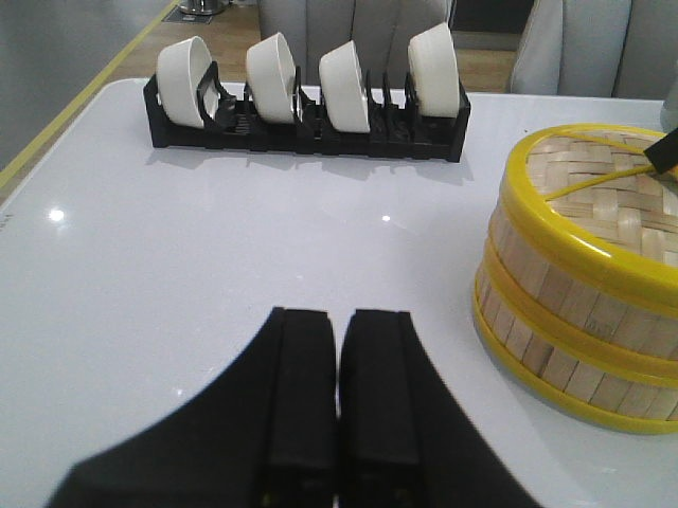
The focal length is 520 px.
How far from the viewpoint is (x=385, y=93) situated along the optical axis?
2.501 feet

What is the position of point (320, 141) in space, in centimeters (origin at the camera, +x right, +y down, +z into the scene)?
(-2.5, -11.6, 67.3)

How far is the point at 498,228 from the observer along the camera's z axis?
1.362 feet

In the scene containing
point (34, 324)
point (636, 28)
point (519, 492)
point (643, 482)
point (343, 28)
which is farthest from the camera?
point (343, 28)

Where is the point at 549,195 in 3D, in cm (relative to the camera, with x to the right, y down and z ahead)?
(14.9, -2.5, 37.0)

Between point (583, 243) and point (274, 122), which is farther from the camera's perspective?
point (274, 122)

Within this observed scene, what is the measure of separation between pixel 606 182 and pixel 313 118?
0.423m

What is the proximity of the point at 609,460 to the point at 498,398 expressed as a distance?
0.269ft

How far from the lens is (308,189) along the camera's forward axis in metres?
0.619

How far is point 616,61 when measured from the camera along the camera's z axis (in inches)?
40.17

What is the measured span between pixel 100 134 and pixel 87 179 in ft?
0.362

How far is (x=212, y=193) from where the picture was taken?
1.982 feet

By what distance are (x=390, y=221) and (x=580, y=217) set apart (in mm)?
251

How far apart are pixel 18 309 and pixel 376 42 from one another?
3.945 feet

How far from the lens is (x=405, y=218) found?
1.918 feet

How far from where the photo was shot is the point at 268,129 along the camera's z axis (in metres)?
0.680

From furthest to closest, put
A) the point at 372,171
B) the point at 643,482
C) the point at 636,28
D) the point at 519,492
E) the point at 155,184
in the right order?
the point at 636,28 → the point at 372,171 → the point at 155,184 → the point at 643,482 → the point at 519,492

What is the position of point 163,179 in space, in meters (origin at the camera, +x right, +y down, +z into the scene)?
(-0.210, -0.061, 0.620)

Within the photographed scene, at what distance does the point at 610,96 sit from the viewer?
41.21 inches

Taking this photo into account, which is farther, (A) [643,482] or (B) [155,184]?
(B) [155,184]

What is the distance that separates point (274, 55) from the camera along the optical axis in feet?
2.104

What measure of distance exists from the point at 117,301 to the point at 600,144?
16.82 inches
